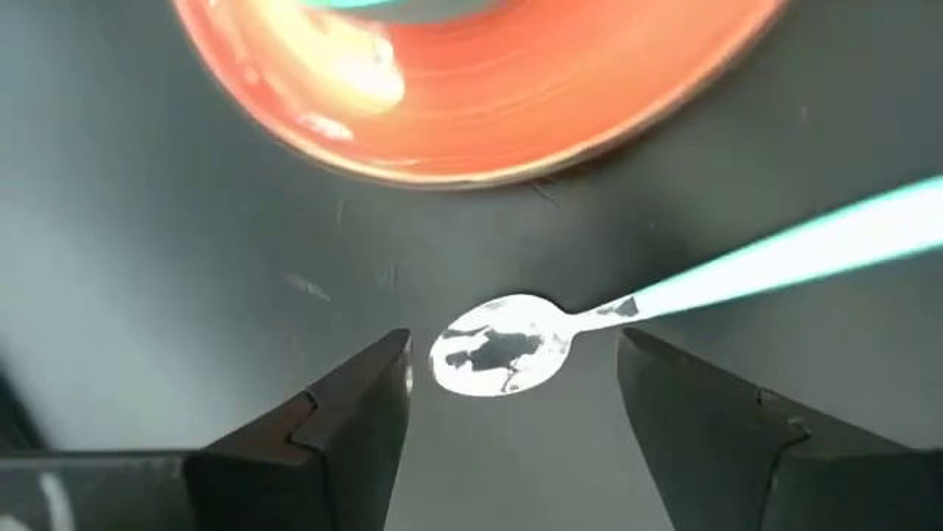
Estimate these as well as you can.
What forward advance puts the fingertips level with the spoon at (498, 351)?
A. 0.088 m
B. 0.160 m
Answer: A
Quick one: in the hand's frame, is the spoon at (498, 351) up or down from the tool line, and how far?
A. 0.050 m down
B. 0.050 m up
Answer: A
